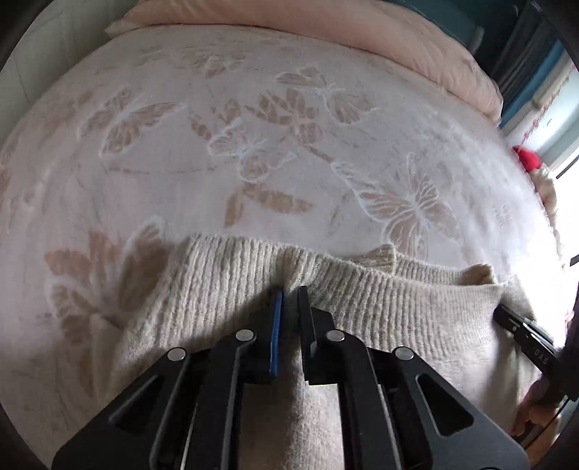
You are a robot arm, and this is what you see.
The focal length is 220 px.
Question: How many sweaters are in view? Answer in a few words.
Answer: Just one sweater.

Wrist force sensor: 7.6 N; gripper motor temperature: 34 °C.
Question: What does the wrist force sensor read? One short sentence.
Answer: The wrist force sensor reads 7.6 N.

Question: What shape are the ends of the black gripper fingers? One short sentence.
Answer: The ends are flat and rectangular.

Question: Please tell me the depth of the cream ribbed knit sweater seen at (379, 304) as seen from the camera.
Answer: 13.2 cm.

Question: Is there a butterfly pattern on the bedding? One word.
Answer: Yes

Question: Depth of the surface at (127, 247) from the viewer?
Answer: 11.5 cm.

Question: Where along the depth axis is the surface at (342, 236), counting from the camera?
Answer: 15.4 cm.

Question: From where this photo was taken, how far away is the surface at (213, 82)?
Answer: 20.4 cm.

